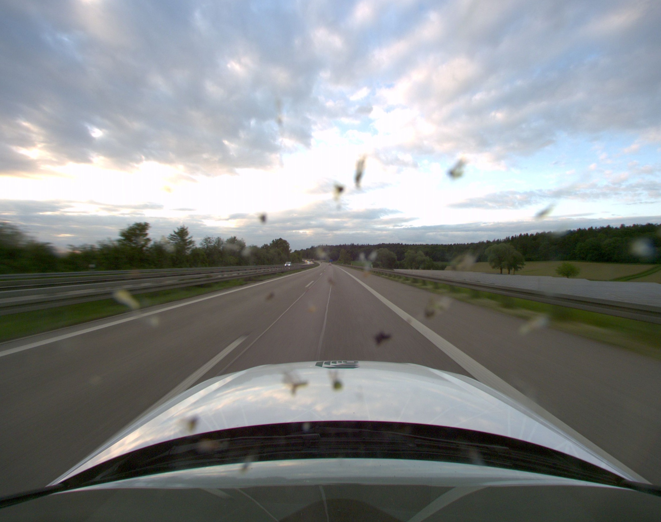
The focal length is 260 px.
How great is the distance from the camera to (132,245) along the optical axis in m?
36.1

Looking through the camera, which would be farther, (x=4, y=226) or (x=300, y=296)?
(x=4, y=226)

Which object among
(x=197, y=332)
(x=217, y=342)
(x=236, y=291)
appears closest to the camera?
(x=217, y=342)

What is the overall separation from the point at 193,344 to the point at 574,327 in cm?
784

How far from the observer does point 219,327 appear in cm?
620

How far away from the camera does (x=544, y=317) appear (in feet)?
21.5

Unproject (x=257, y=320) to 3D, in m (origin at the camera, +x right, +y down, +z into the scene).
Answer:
(-1.91, 1.55, 6.94)

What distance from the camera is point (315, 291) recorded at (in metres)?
13.7

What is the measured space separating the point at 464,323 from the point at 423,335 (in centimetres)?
158

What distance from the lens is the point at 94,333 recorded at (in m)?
5.81

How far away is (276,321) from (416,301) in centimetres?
571

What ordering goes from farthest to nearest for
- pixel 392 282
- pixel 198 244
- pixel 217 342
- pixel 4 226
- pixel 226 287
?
pixel 198 244
pixel 4 226
pixel 392 282
pixel 226 287
pixel 217 342

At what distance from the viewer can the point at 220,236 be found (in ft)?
212

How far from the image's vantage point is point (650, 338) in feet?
14.6

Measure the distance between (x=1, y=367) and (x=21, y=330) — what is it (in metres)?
2.81

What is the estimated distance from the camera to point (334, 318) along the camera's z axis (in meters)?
7.06

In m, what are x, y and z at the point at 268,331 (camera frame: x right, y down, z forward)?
(-1.35, 1.52, 5.78)

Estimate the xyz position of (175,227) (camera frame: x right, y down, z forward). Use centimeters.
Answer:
(-2871, -613, 4904)

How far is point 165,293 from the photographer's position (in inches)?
489

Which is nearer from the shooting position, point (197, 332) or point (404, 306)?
point (197, 332)

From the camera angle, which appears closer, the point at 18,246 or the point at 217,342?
the point at 217,342

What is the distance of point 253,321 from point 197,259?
170 ft

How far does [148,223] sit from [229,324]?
1600 inches
